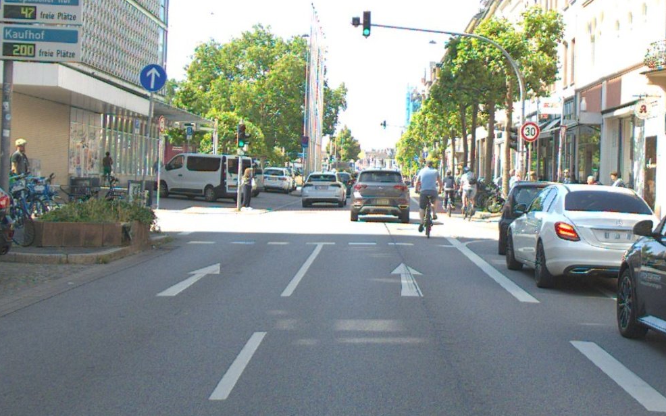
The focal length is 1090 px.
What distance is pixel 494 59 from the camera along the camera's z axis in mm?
44502

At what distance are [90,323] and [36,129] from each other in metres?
35.8

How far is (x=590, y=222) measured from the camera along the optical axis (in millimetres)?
14432

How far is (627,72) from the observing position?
43.3 metres

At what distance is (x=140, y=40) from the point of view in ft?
196

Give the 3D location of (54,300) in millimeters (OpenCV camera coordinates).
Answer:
(-3258, 1030, 13037)

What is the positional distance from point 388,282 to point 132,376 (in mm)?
7077

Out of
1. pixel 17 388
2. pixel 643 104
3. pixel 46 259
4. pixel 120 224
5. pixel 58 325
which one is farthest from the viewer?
pixel 643 104

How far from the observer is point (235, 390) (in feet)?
25.4

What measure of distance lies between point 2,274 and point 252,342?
706cm

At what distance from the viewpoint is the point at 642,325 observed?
10478 mm

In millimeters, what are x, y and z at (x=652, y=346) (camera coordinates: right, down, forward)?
(3008, 1239, 10156)

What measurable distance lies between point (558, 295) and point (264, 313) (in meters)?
4.38

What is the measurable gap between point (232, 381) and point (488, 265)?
431 inches

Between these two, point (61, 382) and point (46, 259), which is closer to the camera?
point (61, 382)

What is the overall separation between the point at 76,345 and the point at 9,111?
34.0m

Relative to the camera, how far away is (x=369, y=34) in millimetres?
37351

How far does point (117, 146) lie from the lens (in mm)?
59729

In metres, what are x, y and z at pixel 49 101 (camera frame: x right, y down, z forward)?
(-11.97, -4.31, 46.88)

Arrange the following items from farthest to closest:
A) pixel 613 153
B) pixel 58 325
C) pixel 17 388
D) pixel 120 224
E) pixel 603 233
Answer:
pixel 613 153
pixel 120 224
pixel 603 233
pixel 58 325
pixel 17 388

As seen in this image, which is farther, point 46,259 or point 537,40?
point 537,40

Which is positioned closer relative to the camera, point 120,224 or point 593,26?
point 120,224

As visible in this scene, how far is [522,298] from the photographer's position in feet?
44.6
